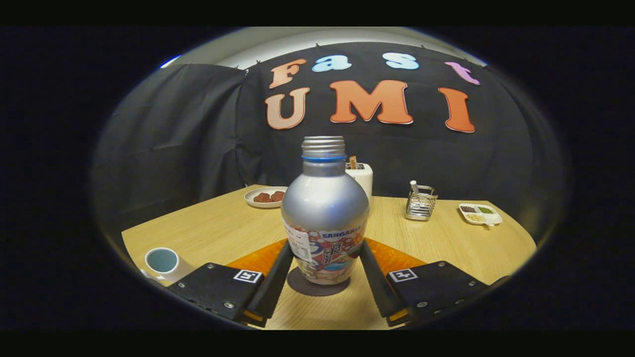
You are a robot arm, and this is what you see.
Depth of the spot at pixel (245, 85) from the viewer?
Depth: 0.771 m.

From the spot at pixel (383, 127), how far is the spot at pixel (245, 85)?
About 0.909 m.

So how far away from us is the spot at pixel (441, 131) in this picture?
About 0.526 m from the camera.

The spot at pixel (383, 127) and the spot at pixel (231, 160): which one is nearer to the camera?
The spot at pixel (383, 127) sits closer.

